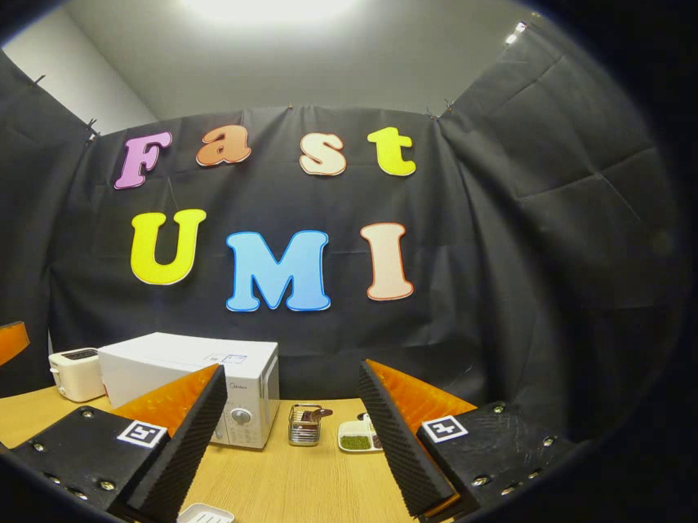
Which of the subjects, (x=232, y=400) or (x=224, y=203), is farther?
(x=224, y=203)

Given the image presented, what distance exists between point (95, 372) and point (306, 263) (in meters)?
0.832

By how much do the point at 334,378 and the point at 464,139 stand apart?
1.125m

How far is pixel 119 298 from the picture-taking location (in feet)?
2.202

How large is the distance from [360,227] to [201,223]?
0.570 metres

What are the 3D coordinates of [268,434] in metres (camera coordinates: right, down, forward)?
(-0.160, 0.468, 0.470)

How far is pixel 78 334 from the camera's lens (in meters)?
0.569

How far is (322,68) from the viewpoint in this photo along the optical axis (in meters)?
1.593

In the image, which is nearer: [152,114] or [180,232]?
[180,232]

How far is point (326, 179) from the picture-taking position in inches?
36.58

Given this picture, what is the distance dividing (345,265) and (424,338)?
406mm

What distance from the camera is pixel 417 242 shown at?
0.932m

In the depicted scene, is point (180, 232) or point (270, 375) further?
point (180, 232)

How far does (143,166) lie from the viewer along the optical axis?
2.571 ft

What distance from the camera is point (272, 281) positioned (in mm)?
826

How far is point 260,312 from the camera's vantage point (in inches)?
31.52

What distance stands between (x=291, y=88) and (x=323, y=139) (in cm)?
147.0

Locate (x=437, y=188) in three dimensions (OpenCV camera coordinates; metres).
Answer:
(0.364, -0.319, 0.970)

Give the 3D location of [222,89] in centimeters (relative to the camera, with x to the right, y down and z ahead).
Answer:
(-102.0, -178.0, 165.8)

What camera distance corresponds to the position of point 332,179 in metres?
0.933

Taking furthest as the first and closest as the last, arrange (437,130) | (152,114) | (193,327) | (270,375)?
(152,114)
(437,130)
(193,327)
(270,375)

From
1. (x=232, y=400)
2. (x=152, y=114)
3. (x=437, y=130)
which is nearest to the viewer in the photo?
(x=232, y=400)

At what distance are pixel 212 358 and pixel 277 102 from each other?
2.442 metres
